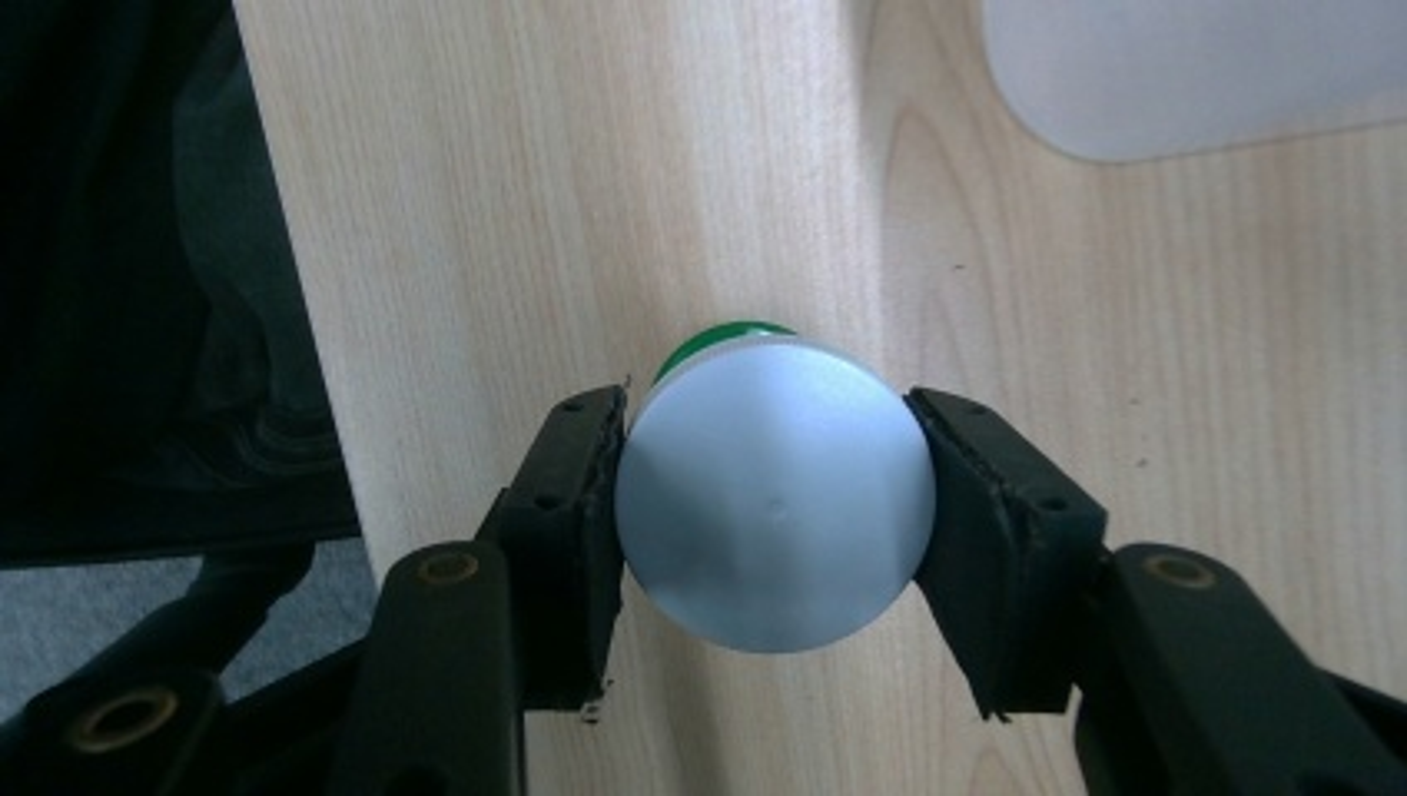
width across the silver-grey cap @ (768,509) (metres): 0.039
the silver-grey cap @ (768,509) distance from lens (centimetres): 8.6
